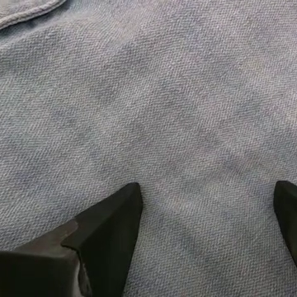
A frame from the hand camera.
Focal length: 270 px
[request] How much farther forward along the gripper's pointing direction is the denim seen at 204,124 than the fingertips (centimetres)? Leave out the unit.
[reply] 1.6
